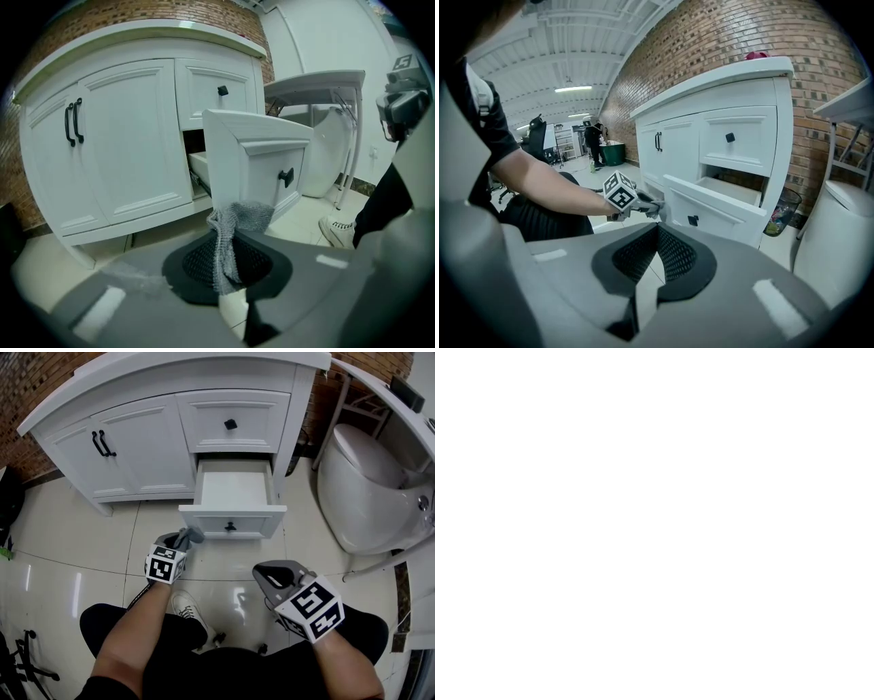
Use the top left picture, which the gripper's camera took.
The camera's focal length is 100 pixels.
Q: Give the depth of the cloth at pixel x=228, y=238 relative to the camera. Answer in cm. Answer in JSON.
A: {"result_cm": 8.8}
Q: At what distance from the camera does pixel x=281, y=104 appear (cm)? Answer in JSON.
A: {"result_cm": 78.1}
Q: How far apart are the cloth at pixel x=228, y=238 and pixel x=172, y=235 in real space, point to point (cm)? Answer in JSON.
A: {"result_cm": 47.2}
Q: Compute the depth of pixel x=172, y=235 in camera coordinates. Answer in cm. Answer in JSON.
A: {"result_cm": 42.7}
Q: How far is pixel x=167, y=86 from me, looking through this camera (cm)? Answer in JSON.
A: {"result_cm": 20.5}
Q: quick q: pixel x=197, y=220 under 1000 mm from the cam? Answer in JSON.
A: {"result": true}
